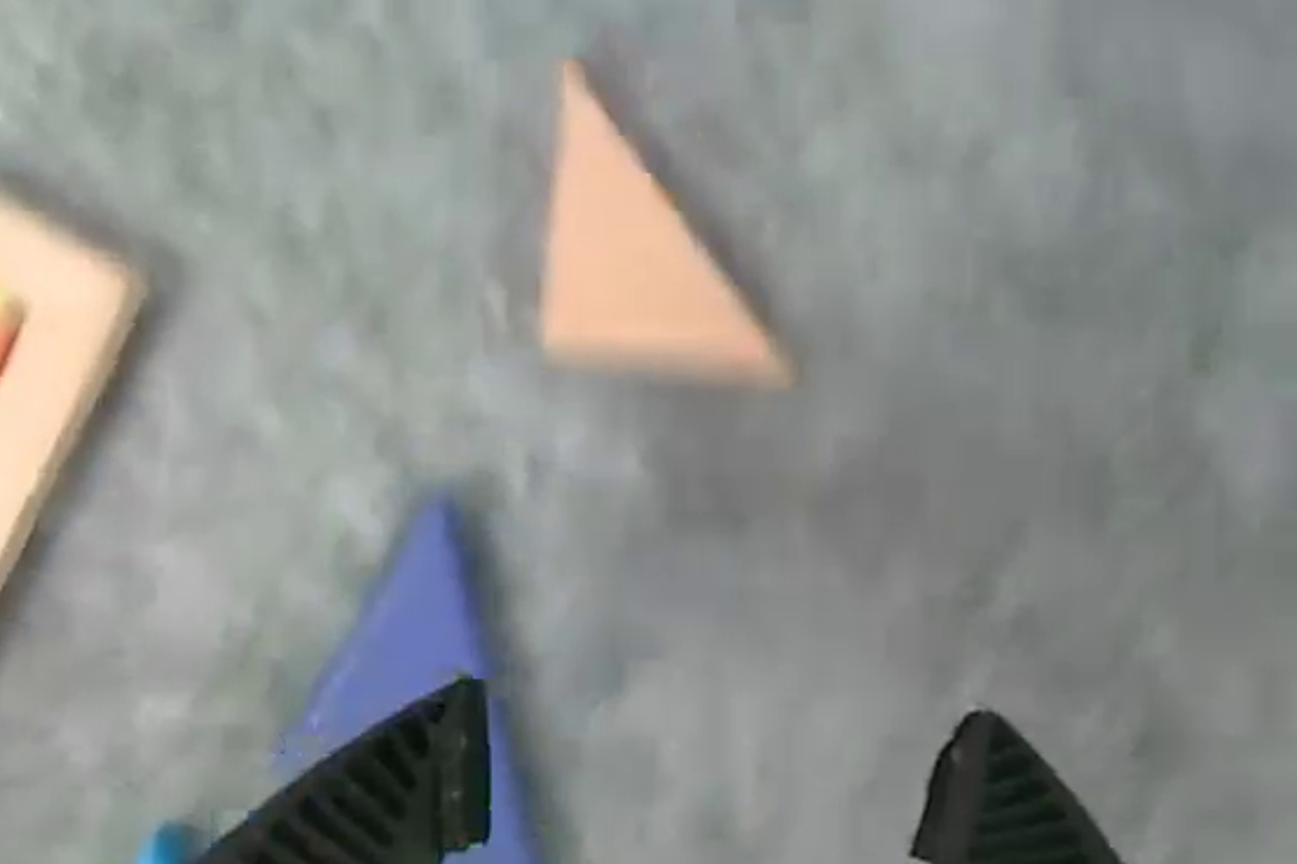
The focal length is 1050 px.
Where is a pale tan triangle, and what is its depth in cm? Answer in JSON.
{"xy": [633, 256], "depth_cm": 14.6}
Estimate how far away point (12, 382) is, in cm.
13.9
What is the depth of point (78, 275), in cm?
13.6
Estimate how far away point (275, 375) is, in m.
0.150
